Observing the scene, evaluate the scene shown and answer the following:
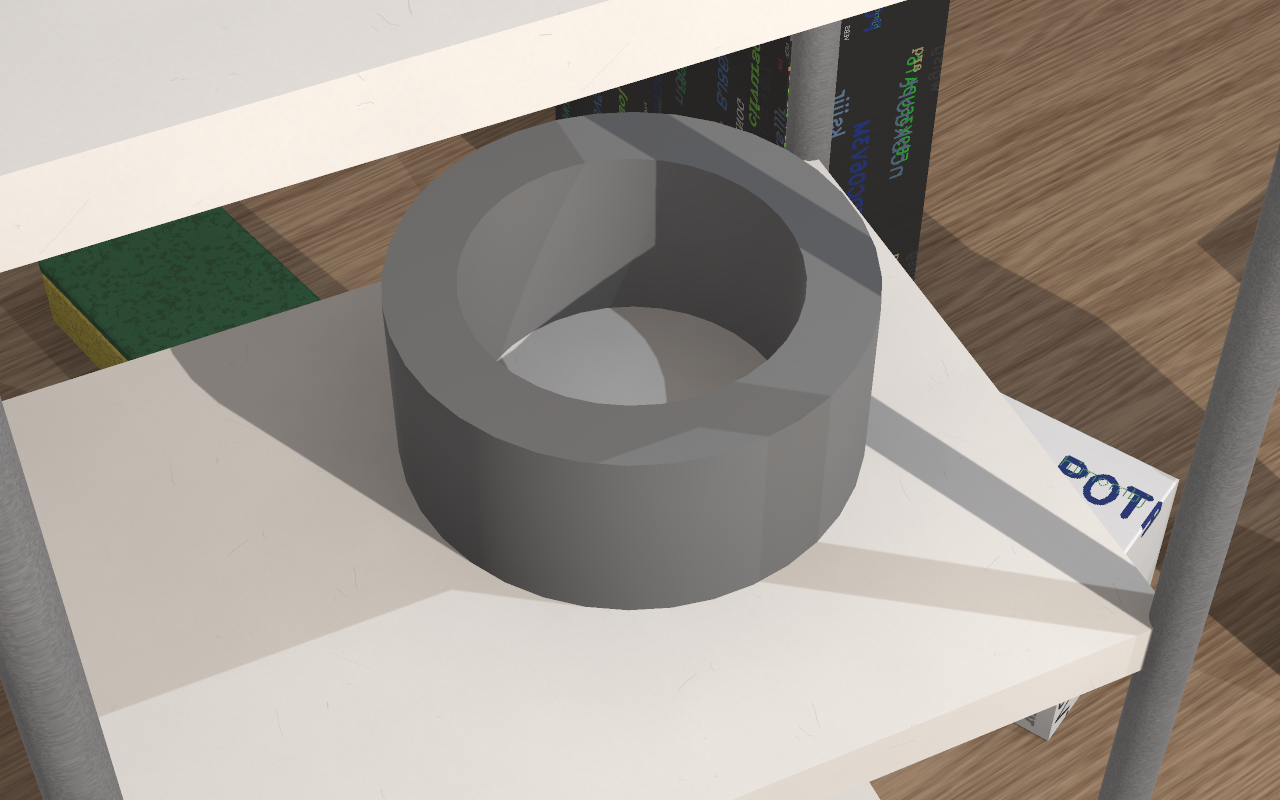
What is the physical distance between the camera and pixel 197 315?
82.1cm

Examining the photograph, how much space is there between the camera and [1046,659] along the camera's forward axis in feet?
1.590

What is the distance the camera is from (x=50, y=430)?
1.731 ft

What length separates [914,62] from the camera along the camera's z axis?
754 millimetres

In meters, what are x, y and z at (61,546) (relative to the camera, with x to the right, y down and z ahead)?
(-0.128, 0.032, 0.505)

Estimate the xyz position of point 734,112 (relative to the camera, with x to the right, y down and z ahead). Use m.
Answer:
(0.032, -0.098, 0.776)

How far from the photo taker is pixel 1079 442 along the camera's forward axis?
0.738 m

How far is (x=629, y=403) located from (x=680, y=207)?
0.155ft

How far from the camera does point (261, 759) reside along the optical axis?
46.7cm

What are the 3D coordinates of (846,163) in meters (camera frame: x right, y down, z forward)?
(0.070, -0.080, 0.772)

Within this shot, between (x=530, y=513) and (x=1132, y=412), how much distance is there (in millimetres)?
413

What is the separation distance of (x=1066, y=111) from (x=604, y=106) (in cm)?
20.1

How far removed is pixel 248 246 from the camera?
0.845 metres

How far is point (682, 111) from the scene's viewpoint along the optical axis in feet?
2.680

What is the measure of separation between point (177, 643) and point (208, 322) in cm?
34.6

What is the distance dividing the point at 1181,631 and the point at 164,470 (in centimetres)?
22.9

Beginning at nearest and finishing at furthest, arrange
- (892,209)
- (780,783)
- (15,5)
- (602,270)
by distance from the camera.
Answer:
(15,5) < (780,783) < (602,270) < (892,209)

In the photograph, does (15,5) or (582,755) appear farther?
(582,755)

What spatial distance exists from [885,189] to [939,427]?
0.275m

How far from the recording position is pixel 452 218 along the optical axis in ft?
1.660

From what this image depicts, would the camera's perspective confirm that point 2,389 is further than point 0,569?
Yes

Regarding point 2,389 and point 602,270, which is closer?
point 602,270

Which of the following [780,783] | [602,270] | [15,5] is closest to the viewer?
[15,5]
